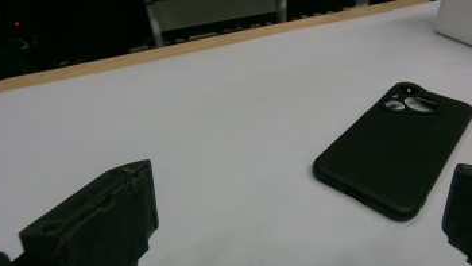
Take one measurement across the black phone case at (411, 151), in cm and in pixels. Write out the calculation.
Actual size ~ 7.4 cm
Edges: (357, 121), (441, 169)
Size in the image = sqrt((441 - 357)**2 + (169 - 121)**2) = 97 px
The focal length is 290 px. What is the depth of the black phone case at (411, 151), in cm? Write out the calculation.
Distance from the camera = focal length * actual size / size in the image = 290 * 7.4 / 97 = 22.1 cm
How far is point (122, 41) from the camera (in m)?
1.474
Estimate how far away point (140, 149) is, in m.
0.239
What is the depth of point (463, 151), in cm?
23.4
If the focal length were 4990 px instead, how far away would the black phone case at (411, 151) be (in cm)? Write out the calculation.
Distance from the camera = focal length * actual size / size in the image = 4990 * 7.4 / 97 = 380.7 cm
